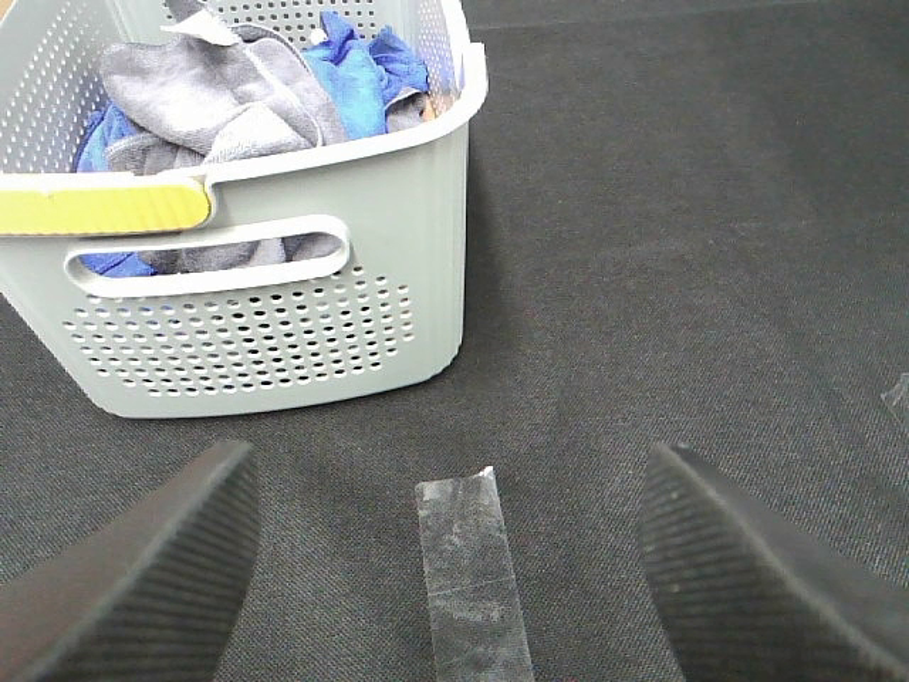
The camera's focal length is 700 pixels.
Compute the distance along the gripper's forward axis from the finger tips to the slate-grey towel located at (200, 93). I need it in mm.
approximately 363 millimetres
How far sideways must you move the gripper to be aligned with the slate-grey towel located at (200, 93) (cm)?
15.2 centimetres to the left
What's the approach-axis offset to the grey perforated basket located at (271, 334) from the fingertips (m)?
approximately 0.232 metres
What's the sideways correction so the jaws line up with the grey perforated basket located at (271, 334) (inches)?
3.5 inches to the left
